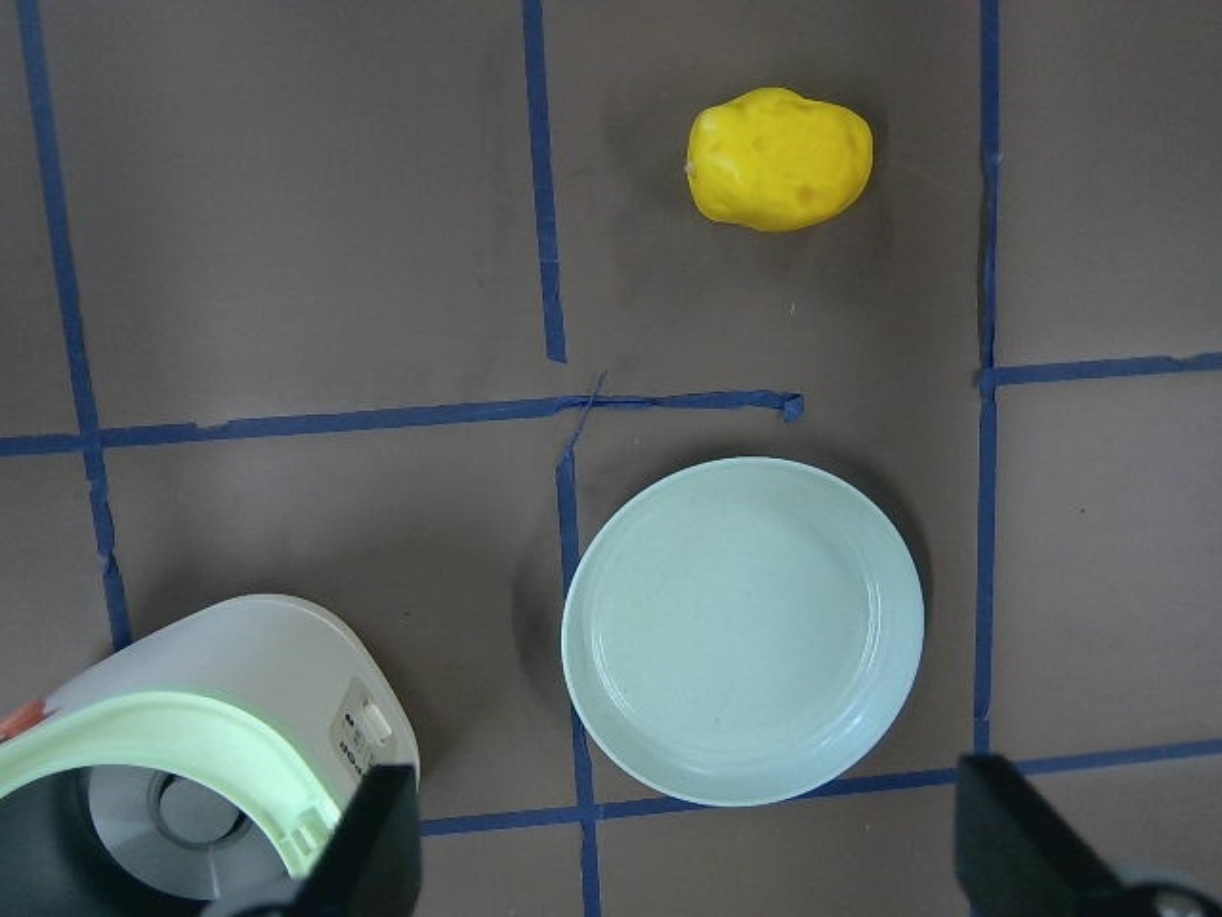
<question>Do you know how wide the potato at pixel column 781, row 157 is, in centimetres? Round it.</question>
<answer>9 cm, roughly.</answer>
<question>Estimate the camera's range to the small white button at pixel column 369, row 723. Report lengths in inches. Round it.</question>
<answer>About 16 in.</answer>
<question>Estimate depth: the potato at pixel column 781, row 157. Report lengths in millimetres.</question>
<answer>That's 411 mm.</answer>
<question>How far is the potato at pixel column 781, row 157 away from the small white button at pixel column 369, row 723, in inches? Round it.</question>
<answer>I'd say 13 in.</answer>
